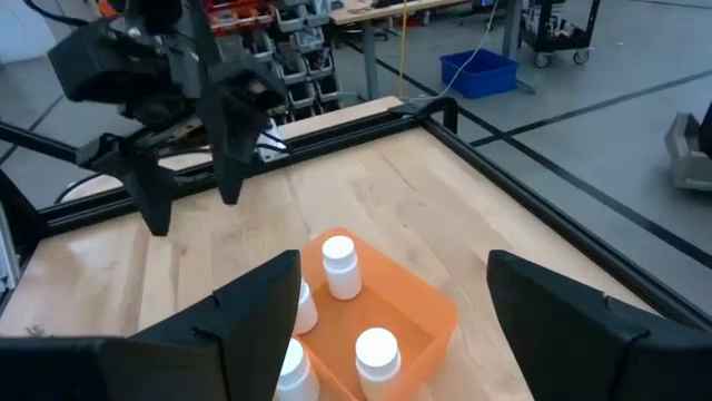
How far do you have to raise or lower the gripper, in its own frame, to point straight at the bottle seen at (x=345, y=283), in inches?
down by 7.0 in

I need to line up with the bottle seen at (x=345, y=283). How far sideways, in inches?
left by 1.0 in

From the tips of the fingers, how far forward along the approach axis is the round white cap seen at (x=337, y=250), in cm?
approximately 25.9 cm

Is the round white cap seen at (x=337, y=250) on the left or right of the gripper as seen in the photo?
left

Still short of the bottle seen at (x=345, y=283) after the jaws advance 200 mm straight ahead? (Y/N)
Y

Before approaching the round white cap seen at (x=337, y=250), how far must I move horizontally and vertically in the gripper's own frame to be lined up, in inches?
left by 1.3 in, then down by 5.3 in

